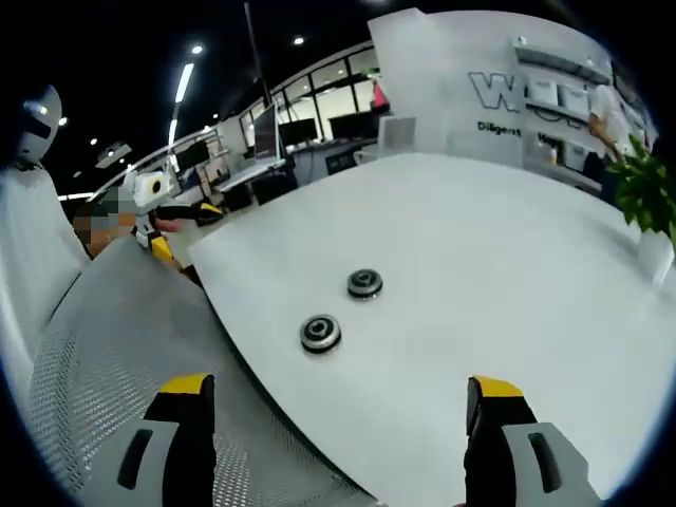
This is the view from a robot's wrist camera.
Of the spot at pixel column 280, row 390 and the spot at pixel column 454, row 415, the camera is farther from the spot at pixel column 280, row 390.
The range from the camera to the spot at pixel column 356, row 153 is 175.9cm.
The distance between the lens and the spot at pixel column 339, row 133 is 304.7cm.
